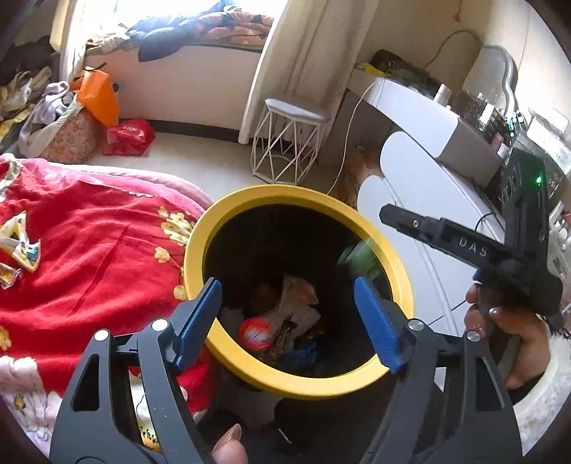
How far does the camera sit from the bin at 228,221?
It's roughly 10.3 in from the lens.

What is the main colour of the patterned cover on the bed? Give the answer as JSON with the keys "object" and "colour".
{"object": "bed cover", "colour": "red"}

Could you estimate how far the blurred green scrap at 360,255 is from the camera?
It's 12.7 in away.

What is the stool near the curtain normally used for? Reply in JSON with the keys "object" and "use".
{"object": "stool", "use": "sitting on"}

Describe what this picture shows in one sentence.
A black gripper is held over a round yellow-rimmed container with assorted items inside, beside a bed with a red patterned cover in a cluttered bedroom.

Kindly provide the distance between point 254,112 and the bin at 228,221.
It comes to 39.8 in.

